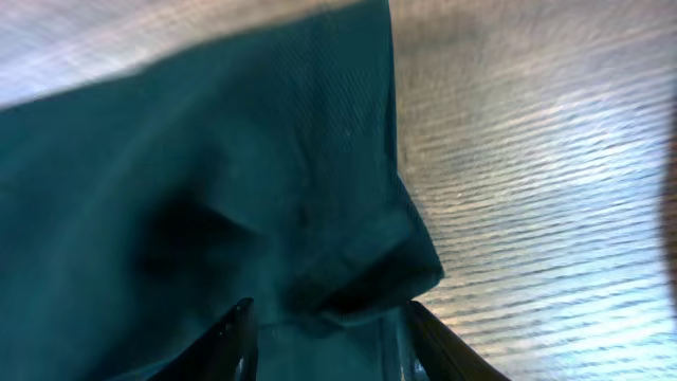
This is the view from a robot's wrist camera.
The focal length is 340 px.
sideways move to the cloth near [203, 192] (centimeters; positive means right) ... -4.8
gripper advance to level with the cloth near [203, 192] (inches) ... 1.6
